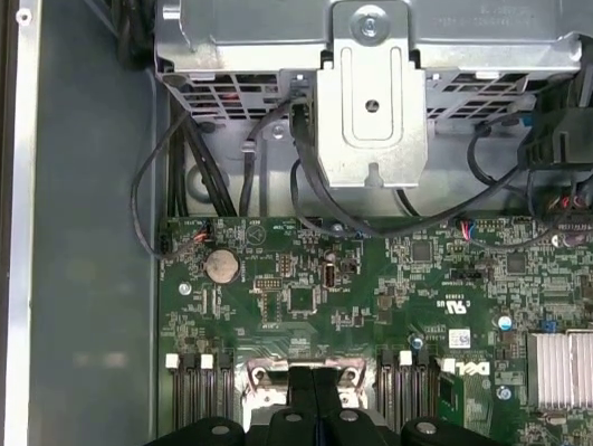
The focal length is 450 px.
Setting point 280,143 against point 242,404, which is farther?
point 280,143

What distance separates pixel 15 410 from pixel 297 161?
7.99 inches

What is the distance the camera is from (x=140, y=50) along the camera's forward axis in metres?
0.211

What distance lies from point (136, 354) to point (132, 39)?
162mm

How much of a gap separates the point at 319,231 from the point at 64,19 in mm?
174

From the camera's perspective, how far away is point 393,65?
196mm

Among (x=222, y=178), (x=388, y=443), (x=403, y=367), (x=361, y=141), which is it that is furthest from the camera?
(x=222, y=178)

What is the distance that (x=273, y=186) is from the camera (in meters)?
0.290

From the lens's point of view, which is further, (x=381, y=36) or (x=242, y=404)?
(x=242, y=404)

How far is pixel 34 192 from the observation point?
0.417ft

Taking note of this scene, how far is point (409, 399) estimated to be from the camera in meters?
0.269

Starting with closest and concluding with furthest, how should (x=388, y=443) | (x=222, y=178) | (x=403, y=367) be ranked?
(x=388, y=443) → (x=403, y=367) → (x=222, y=178)

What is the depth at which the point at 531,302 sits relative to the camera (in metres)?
0.275

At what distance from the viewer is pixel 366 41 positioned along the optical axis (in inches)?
7.72

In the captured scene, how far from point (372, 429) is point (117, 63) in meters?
0.196

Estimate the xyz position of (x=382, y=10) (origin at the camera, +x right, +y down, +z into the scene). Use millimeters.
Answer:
(38, -95, 196)

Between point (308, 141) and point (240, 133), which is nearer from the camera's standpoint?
point (308, 141)

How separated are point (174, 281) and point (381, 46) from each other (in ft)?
0.586

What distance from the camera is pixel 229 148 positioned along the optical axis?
0.964 ft

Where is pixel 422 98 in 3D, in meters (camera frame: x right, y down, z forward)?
(0.056, -0.055, 0.196)

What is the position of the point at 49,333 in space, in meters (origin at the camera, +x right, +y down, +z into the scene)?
(-0.080, 0.036, 0.141)

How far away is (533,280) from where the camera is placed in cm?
27.5

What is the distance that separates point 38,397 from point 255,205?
7.00 inches
